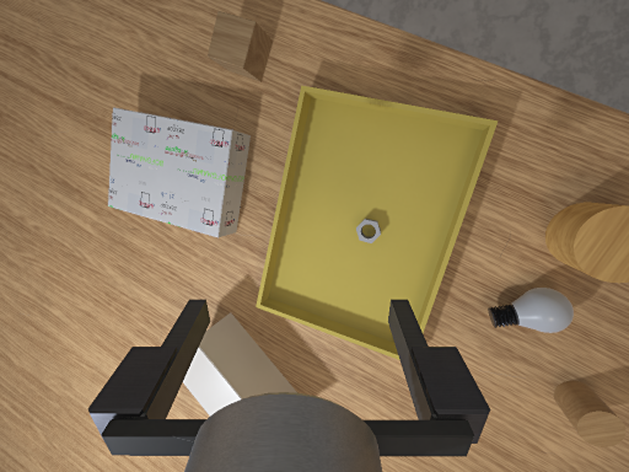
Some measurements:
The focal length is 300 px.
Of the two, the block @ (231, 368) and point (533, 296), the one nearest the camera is point (533, 296).
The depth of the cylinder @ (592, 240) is 19.5 cm.
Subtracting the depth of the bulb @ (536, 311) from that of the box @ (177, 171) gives 5.8 cm.
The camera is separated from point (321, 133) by 26.9 cm.
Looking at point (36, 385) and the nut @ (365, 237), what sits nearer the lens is the nut @ (365, 237).
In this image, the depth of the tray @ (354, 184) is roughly 26.9 cm.
